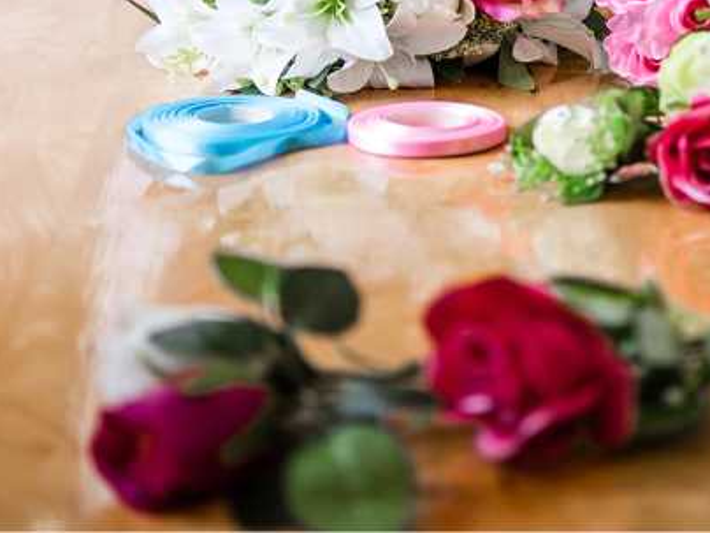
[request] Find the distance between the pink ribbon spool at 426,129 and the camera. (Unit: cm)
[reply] 163.1
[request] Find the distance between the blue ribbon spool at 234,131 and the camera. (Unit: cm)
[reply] 160.7
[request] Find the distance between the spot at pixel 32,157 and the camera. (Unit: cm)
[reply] 162.3
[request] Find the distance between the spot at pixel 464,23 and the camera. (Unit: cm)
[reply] 174.8
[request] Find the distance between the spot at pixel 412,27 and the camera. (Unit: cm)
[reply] 174.8
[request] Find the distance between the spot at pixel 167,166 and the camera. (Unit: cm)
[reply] 159.2
